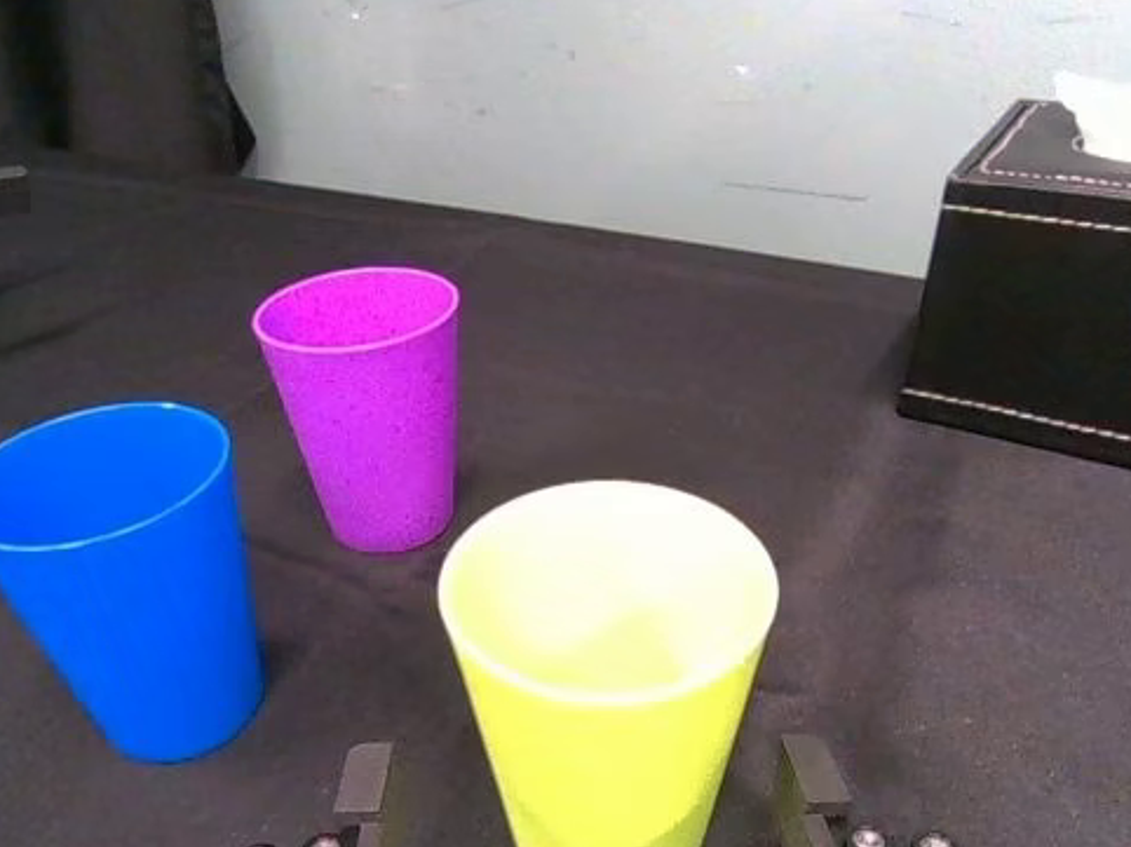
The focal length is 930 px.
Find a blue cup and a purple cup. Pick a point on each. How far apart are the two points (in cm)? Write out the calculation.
Blue cup: pixel (116, 573), depth ≈ 19.9 cm
Purple cup: pixel (364, 404), depth ≈ 27.3 cm
Gap across the image ≈ 6.2 cm
Depth gap = 27.3 − 19.9 = 7.4 cm
Total distance = √(gap across the image² + depth gap²) = √(6.2² + 7.4²) = 9.7 cm
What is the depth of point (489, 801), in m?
0.23
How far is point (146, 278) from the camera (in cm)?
54.5
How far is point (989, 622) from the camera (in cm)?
27.6
